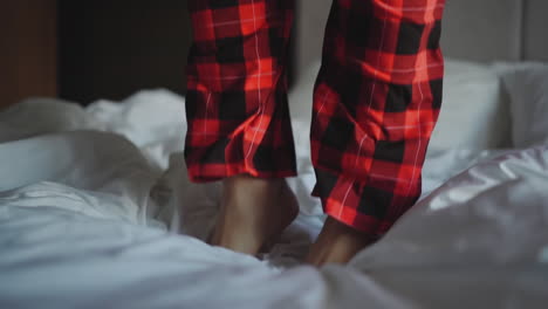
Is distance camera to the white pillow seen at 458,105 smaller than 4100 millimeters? yep
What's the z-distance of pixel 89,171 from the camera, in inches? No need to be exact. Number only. 55
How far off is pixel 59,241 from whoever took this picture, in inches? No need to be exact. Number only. 37
